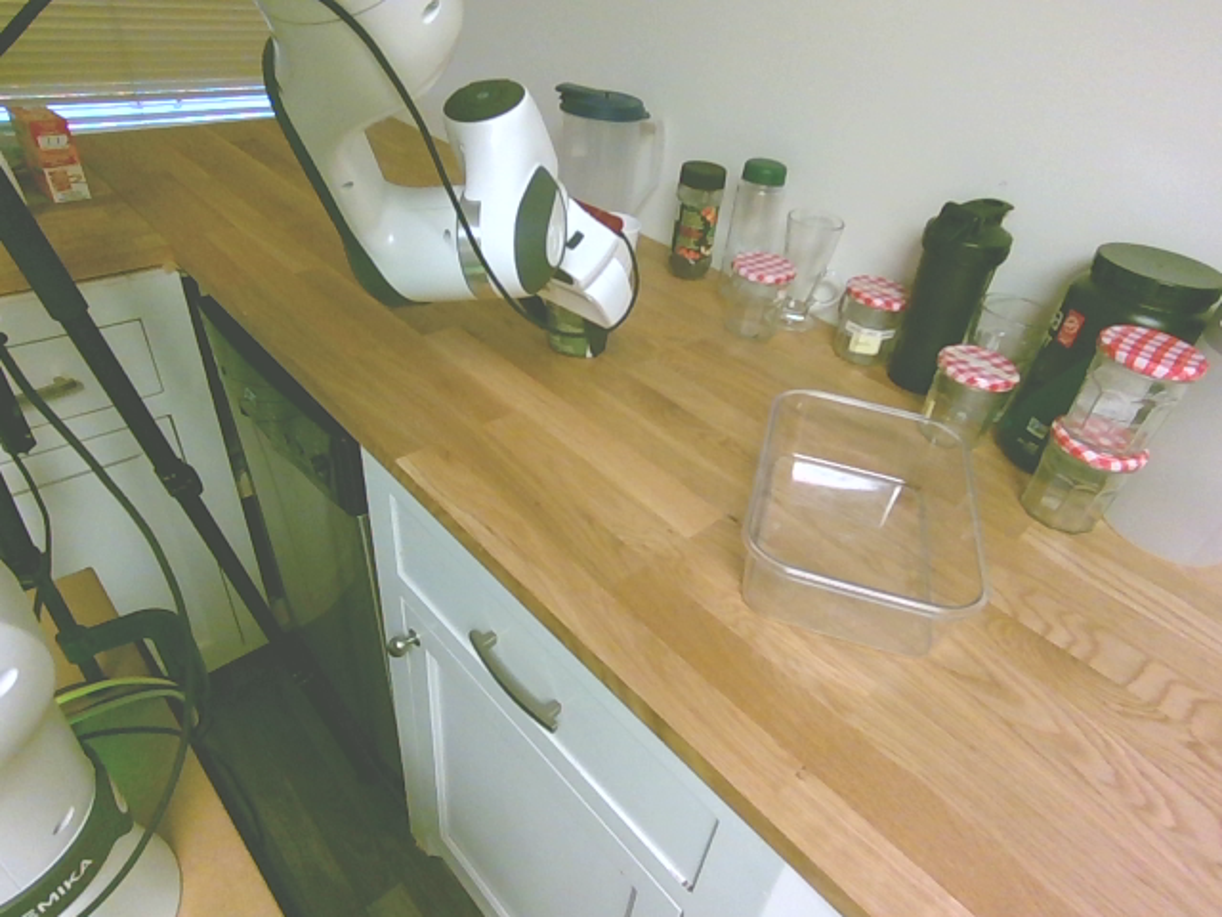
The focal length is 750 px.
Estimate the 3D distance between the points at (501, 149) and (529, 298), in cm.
28.3
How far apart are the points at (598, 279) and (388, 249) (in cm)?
20.9
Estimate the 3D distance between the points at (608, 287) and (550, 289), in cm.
8.6
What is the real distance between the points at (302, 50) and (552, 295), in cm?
41.2
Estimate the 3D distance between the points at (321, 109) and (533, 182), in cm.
19.1
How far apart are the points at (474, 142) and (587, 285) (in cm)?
17.2
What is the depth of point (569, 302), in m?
0.800
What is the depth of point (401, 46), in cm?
41.8
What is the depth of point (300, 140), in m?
0.519
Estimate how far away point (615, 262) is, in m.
0.746
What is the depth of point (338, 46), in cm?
40.8
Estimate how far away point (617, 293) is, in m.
0.755
